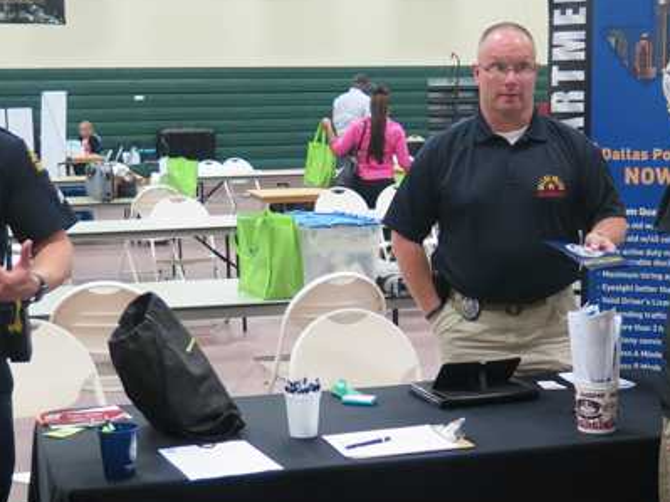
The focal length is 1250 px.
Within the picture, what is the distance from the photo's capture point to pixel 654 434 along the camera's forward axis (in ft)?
9.47

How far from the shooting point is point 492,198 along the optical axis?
3496 millimetres

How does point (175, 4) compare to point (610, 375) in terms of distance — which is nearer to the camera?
point (610, 375)

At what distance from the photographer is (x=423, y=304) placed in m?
3.67

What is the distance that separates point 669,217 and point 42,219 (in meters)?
1.43

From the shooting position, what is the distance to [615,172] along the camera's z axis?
4354mm

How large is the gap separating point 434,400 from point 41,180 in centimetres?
111

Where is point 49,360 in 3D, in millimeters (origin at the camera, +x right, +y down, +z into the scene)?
(-892, 343, 3930)

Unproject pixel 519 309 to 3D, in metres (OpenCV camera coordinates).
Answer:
(0.52, 0.17, 3.53)

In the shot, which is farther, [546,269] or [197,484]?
[546,269]

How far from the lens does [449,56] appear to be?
52.8 feet

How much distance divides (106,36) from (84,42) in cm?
27

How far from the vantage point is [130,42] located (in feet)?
49.5

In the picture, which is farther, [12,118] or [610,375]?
[12,118]

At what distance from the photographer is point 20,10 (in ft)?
48.1

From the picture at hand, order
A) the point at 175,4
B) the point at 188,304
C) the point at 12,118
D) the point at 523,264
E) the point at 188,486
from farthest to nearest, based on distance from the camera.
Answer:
the point at 175,4 > the point at 12,118 > the point at 188,304 > the point at 523,264 > the point at 188,486

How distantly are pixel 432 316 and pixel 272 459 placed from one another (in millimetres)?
1063

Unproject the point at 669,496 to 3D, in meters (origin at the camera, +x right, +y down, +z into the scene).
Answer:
(0.75, 0.55, 2.77)

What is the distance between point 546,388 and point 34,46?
12.5 m

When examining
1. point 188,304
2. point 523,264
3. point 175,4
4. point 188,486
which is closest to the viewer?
point 188,486

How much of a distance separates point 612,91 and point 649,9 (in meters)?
0.30

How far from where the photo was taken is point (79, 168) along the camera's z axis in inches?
516

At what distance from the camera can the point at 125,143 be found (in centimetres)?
1507
